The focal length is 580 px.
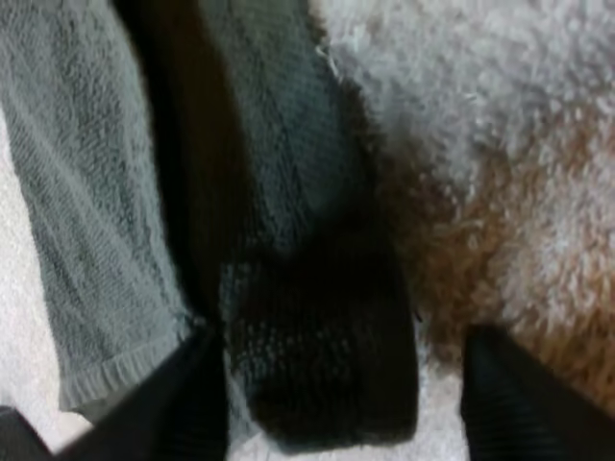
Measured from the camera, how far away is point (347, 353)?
0.11 metres

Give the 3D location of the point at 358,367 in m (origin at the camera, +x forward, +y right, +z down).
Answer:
(0.110, 0.008, 0.024)

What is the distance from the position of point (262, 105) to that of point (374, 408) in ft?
0.22

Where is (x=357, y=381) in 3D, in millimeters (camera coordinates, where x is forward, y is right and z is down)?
(110, 8, 27)

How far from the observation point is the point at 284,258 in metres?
0.12

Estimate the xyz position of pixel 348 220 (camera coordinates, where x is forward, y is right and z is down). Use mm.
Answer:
(124, 7, -4)

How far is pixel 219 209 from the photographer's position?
139 mm

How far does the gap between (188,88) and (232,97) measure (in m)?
0.01

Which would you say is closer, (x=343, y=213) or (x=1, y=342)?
(x=343, y=213)

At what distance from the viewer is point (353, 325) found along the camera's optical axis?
113 mm

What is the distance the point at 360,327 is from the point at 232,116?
55 millimetres

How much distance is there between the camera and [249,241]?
5.21 inches

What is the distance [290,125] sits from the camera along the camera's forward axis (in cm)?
12.4

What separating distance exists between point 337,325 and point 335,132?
0.132 ft

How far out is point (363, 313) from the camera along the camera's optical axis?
0.376ft

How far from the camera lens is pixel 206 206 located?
5.55 inches

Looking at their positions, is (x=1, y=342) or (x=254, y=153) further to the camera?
(x=1, y=342)

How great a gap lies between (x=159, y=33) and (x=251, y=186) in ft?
0.14

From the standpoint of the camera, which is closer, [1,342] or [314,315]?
[314,315]

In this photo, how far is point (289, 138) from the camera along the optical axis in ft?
0.41

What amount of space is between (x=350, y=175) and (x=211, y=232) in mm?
40
